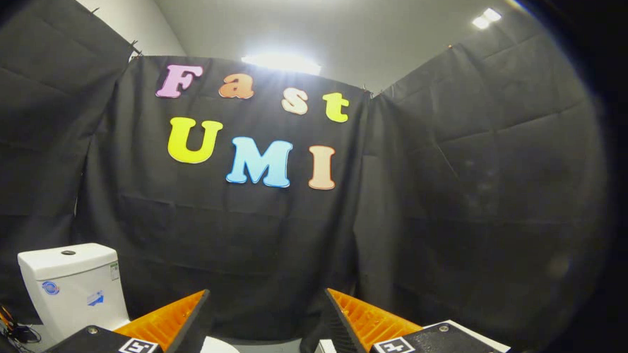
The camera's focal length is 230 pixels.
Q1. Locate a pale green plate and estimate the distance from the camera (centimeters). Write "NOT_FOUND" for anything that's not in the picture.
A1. NOT_FOUND

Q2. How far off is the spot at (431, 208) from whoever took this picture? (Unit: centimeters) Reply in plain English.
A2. The depth is 86.6 cm.

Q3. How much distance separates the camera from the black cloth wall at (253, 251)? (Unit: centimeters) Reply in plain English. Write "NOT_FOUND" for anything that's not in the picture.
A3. Maybe 114.1 cm.

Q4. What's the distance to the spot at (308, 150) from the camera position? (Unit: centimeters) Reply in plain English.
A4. About 142.2 cm from the camera.

